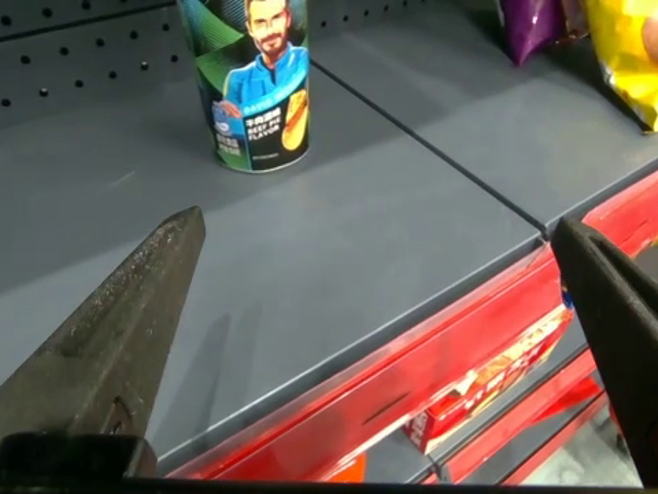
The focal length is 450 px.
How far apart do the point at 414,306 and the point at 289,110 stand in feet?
0.437

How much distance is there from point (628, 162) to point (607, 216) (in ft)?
0.191

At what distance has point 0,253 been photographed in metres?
0.240

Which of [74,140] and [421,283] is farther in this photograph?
[74,140]

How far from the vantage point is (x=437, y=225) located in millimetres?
247

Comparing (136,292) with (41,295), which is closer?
(136,292)

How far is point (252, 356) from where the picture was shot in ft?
0.641

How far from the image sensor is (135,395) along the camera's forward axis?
0.088 metres

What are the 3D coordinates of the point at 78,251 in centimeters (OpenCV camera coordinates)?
(-13.2, 0.3, 24.0)

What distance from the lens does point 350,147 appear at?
29.5 cm

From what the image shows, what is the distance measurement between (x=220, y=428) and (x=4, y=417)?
11.6cm

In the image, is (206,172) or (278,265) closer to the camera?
(278,265)

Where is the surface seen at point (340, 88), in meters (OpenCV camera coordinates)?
(0.009, -0.122, 0.345)

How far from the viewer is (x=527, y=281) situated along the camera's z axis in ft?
0.747

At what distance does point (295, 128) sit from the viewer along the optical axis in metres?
0.269

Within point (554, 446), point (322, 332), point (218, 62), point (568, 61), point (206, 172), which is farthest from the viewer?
point (554, 446)

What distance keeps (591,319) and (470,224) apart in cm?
15.0

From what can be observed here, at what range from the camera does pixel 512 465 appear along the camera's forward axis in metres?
0.820

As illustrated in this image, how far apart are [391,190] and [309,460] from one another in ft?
0.506

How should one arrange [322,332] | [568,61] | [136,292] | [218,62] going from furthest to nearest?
[568,61]
[218,62]
[322,332]
[136,292]

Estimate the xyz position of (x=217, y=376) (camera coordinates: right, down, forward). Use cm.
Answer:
(-4.7, 5.5, 18.9)

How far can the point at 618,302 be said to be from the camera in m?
0.090

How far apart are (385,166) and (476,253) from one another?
3.29 inches
